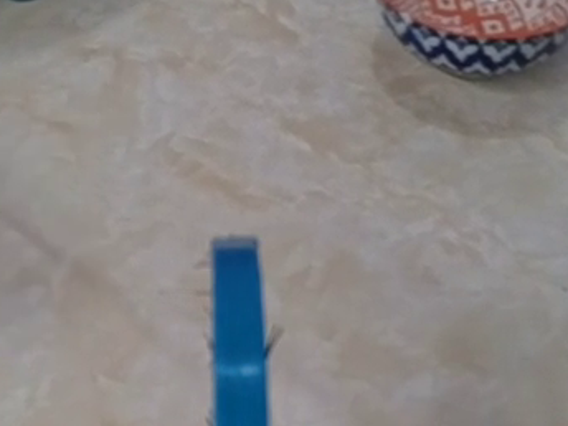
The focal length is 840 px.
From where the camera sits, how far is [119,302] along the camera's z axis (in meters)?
0.364

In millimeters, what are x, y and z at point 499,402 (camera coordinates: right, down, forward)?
(86, 74, 326)

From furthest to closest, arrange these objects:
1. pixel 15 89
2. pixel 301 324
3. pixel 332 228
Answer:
pixel 15 89, pixel 332 228, pixel 301 324

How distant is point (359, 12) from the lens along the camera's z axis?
0.482 meters

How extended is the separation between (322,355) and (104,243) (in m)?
0.117

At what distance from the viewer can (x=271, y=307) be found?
359 millimetres

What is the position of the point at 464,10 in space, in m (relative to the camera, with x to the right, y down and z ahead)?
(0.100, -0.112, 0.461)

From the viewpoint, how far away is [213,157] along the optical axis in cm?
41.6

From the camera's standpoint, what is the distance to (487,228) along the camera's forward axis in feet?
1.247

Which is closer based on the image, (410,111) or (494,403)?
(494,403)

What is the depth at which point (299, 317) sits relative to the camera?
35.6cm

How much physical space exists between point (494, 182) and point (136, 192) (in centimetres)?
17.2

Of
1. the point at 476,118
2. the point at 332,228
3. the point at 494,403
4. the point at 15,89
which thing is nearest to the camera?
the point at 494,403

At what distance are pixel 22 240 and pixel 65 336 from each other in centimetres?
6.1

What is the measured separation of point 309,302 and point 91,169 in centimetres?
13.5

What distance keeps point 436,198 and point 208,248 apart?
10.8cm

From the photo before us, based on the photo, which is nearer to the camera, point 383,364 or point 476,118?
point 383,364

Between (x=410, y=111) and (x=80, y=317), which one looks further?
(x=410, y=111)

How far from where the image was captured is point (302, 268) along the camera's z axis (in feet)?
1.219

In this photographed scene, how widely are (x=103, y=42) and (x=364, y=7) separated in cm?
15.2

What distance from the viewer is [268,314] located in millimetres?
357

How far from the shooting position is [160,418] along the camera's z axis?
329 millimetres

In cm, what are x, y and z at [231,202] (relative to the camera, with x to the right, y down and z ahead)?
(-2.5, -0.5, 39.7)
